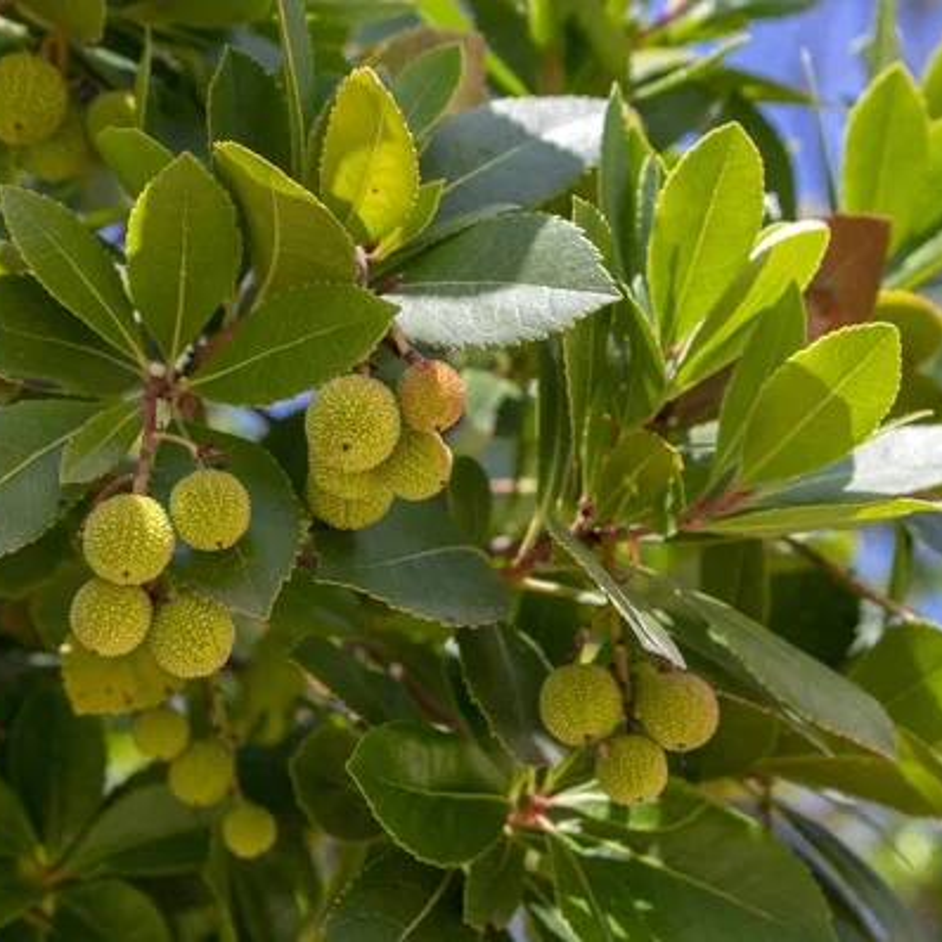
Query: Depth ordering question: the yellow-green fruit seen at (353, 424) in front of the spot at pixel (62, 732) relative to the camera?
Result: yes
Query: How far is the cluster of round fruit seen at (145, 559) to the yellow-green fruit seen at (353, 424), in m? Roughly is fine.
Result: 0.05 m
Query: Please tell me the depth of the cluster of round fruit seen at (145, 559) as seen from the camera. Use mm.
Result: 428 mm
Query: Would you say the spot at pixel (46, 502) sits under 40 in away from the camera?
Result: yes
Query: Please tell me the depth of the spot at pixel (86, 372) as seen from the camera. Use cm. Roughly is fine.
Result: 47 cm
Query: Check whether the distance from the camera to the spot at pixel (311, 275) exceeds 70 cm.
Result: no
